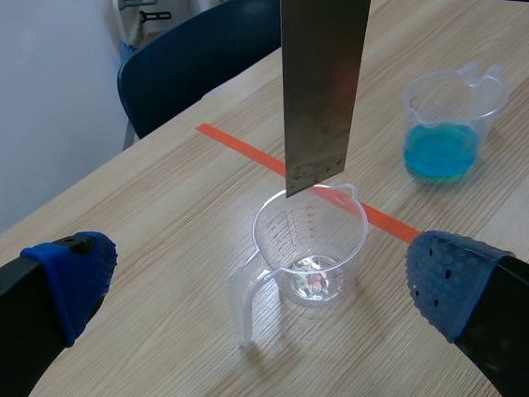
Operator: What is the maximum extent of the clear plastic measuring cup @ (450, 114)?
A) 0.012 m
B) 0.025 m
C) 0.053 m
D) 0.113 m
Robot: D) 0.113 m
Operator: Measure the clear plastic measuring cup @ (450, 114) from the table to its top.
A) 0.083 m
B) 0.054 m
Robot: A) 0.083 m
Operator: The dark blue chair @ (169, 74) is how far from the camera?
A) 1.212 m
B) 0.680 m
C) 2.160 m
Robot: B) 0.680 m
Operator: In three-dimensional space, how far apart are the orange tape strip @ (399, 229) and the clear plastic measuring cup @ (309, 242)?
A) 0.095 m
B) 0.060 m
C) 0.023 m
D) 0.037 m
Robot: A) 0.095 m
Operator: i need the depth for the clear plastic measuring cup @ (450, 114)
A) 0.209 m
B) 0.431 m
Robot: B) 0.431 m
